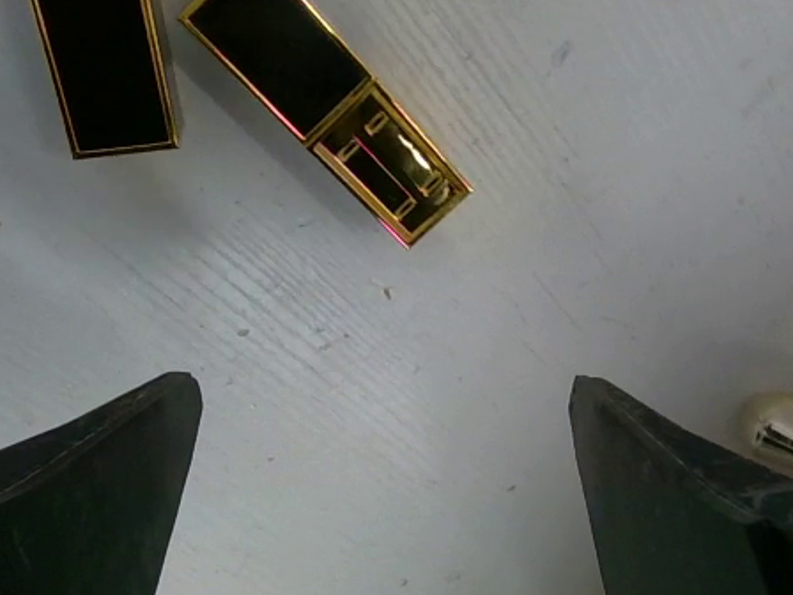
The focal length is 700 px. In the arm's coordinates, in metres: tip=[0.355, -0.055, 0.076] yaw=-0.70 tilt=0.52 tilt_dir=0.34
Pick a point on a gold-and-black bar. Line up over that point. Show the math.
Gold-and-black bar: at (252, 18)
Going straight down, the gripper lands at: (333, 285)
Gap right in the image ≈ -0.018 m
Gap up in the image ≈ 0.071 m
Image right, in the arm's axes = (cos(yaw), sin(yaw)) = (cos(-0.70), sin(-0.70)) = (0.765, -0.644)
Image up, in the arm's axes = (-sin(yaw), cos(yaw)) = (0.644, 0.765)
Move = gap right × image right + gap up × image up = -0.018 × (0.765, -0.644) + 0.071 × (0.644, 0.765) = (0.032, 0.066) m
New position = tip + move = (0.355, -0.055) + (0.032, 0.066) = (0.387, 0.011) m
Distance to move = √(0.032² + 0.066²) = 0.073 m
Lined up to begin with (within 0.02 m)? 0.073 ≥ 0.02, so no
